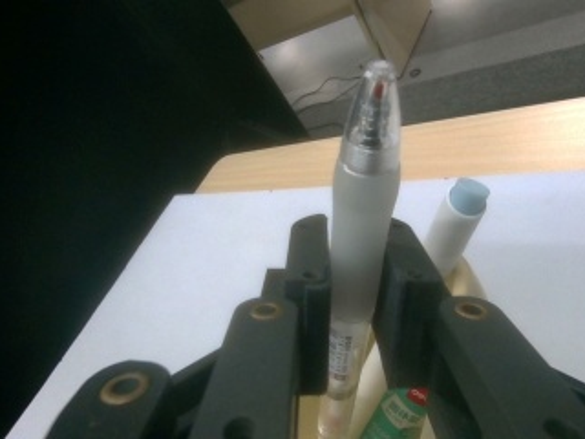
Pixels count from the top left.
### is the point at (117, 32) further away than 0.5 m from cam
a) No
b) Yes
b) Yes

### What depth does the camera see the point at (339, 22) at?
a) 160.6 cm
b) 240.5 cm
b) 240.5 cm

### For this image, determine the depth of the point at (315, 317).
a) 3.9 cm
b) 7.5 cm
b) 7.5 cm

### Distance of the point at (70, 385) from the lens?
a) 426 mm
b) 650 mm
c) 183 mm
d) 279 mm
a) 426 mm

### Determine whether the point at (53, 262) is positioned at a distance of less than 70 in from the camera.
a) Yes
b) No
a) Yes

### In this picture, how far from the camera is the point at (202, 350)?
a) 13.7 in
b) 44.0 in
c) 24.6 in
a) 13.7 in

